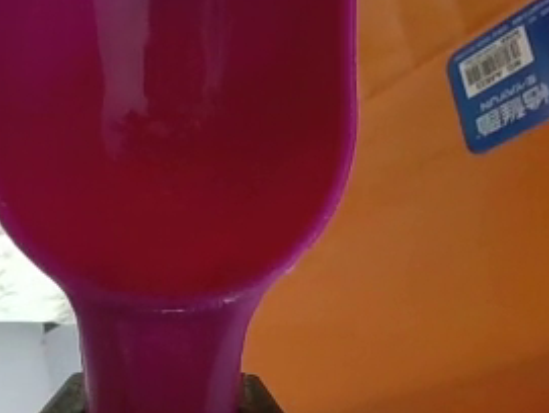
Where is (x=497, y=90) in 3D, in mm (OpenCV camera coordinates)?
(52, -27, 196)

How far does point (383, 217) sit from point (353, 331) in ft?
0.105

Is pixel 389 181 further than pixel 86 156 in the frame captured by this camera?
Yes

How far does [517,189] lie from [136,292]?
0.116 m

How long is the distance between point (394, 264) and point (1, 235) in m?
0.289

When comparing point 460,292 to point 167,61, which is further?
point 460,292

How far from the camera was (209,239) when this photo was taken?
3.88 inches

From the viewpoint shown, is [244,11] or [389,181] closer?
[244,11]

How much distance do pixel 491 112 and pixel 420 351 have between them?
0.198 ft

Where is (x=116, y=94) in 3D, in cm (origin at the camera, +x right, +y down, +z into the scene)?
(-1.9, -1.3, 9.5)

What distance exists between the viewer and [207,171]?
9.7 cm

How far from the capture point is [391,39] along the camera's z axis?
0.225m

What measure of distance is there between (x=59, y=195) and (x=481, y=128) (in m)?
0.128

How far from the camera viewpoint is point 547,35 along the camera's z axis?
188mm

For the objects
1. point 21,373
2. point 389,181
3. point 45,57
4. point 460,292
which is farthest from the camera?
point 21,373

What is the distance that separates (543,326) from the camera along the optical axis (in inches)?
6.96

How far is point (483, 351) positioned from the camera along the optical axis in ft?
0.613

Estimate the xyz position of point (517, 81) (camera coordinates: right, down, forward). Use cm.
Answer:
(5.6, -2.8, 19.2)

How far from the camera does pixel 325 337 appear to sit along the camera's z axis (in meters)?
0.227

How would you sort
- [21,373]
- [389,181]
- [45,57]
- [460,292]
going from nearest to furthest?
1. [45,57]
2. [460,292]
3. [389,181]
4. [21,373]

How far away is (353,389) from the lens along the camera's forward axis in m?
0.215

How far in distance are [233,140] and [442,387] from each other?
0.386 feet

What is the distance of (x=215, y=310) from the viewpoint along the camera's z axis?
0.105 metres
